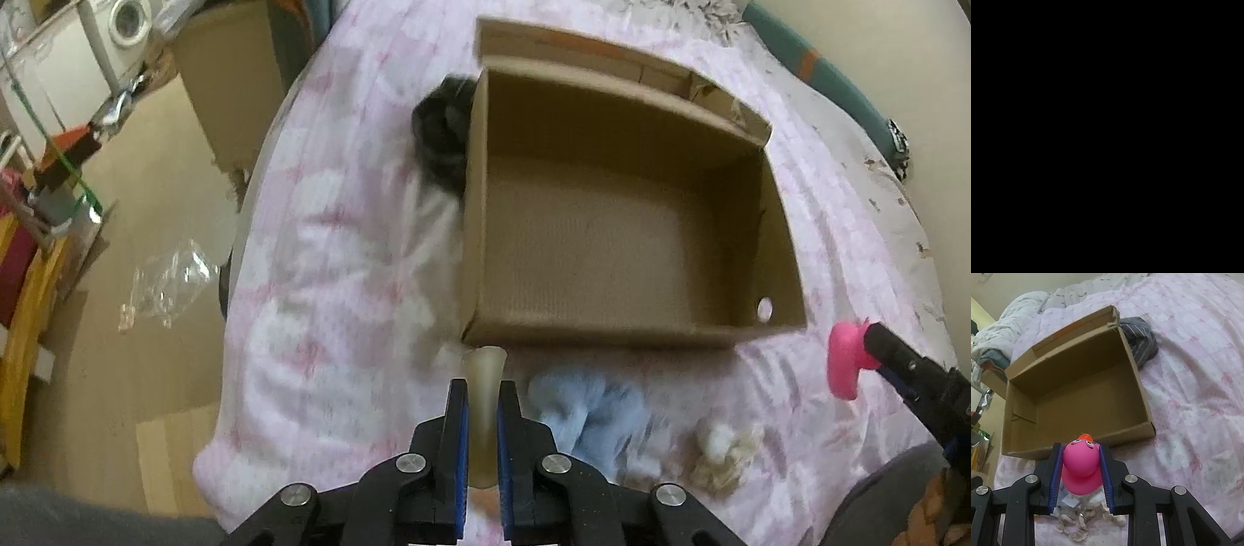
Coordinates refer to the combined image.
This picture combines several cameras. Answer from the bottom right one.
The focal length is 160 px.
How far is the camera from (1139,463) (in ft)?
0.79

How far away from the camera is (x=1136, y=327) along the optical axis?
335 millimetres

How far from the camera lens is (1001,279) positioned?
980 mm

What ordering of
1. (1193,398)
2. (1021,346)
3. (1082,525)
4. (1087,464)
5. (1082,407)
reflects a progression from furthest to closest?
1. (1021,346)
2. (1082,407)
3. (1193,398)
4. (1082,525)
5. (1087,464)

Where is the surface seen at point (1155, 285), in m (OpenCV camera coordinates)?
(0.257, -0.577, 0.584)

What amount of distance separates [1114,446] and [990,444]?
1675 millimetres

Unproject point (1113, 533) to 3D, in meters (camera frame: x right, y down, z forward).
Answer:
(0.017, 0.182, 0.191)

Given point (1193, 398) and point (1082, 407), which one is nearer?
point (1193, 398)

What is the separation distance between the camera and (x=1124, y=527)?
19.1 centimetres

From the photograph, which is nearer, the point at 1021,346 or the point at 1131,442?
the point at 1131,442

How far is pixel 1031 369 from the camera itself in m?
0.32

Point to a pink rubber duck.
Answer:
(1081, 467)

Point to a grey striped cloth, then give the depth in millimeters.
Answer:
(1140, 342), 332 millimeters

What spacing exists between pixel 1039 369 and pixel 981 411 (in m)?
2.37

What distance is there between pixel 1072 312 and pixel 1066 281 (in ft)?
2.83

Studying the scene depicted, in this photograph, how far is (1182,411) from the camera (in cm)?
27.4

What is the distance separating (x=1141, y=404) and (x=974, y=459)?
1.59 meters

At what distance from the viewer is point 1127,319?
40.1cm

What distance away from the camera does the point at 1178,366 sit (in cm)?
31.9
